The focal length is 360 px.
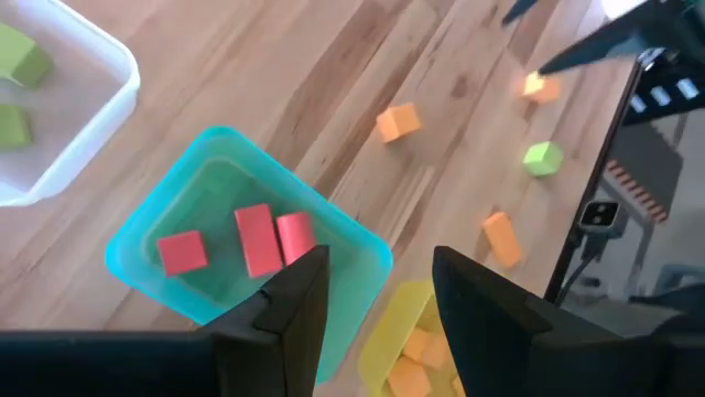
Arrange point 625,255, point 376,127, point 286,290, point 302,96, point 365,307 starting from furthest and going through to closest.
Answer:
point 625,255 → point 376,127 → point 302,96 → point 365,307 → point 286,290

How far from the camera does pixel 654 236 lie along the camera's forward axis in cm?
211.4

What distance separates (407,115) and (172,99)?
0.222m

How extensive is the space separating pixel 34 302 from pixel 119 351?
0.321 metres

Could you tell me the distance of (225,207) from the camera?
12.66 inches

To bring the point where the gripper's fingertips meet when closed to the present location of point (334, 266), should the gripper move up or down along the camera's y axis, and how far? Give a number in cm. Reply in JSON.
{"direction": "down", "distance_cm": 4.6}

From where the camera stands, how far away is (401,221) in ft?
1.292

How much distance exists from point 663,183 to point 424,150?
8.367ft

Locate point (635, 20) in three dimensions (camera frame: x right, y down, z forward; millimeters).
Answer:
(162, -105, 204)

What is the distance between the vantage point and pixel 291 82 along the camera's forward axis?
13.96 inches

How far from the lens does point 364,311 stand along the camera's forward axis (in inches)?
11.63

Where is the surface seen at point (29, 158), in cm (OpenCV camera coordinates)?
(-24.7, -3.3, 26.7)

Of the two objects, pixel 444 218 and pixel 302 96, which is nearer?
pixel 302 96

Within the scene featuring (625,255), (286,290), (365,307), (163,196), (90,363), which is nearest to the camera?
(90,363)

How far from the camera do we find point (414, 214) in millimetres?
401

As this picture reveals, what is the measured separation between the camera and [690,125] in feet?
7.719

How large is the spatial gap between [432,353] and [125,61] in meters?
0.368

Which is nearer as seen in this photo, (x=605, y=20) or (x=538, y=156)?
(x=538, y=156)

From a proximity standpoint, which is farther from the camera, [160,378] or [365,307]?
[365,307]

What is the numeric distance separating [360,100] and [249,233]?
7.18 inches

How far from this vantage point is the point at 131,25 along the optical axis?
0.301 m

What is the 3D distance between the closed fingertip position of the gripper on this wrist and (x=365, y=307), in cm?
20.0

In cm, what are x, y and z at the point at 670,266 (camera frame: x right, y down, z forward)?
(121.3, 24.9, 135.6)

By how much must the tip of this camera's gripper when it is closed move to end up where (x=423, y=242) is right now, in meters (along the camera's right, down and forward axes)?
(0.067, 0.027, 0.293)

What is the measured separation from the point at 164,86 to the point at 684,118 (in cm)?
317.2

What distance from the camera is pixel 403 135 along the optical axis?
0.403 m

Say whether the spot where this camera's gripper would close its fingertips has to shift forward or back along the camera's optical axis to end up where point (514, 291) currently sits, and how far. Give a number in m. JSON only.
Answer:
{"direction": "back", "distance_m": 0.034}
